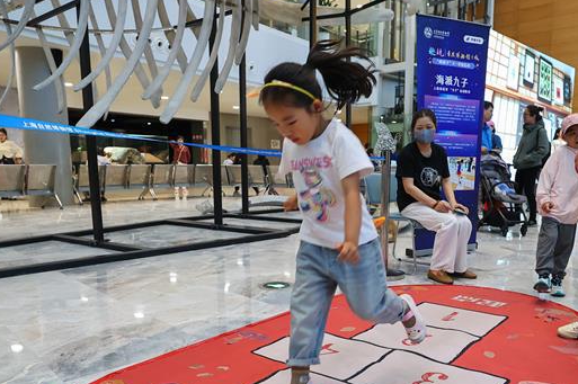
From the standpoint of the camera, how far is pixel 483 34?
4.69 m

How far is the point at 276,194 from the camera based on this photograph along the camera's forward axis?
44.8 ft

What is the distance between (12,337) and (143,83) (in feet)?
6.95

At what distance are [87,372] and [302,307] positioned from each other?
3.45 feet

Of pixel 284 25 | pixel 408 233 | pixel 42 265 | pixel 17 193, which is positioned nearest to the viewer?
pixel 42 265

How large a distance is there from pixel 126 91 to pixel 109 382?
14224 mm

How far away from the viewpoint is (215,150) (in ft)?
17.5

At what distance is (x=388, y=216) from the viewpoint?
3696mm

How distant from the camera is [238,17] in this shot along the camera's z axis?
4025mm

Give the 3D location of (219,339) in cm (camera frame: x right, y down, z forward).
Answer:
(-35, 75, 243)

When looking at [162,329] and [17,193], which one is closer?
[162,329]

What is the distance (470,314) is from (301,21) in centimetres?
572

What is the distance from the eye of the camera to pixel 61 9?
4121mm

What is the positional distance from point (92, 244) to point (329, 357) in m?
3.54

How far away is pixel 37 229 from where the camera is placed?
22.2 ft

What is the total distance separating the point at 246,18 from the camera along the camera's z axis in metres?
4.15

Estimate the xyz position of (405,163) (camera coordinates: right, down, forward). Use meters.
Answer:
(0.91, -0.21, 3.74)

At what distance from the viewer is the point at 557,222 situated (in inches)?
124

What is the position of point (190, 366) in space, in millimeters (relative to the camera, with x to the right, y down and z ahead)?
(-421, 766, 2095)

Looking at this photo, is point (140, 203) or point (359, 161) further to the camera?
point (140, 203)

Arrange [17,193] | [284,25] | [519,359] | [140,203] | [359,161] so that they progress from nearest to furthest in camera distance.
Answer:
[359,161]
[519,359]
[17,193]
[140,203]
[284,25]

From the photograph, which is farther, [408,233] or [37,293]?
[408,233]

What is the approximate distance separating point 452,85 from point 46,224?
5846 mm
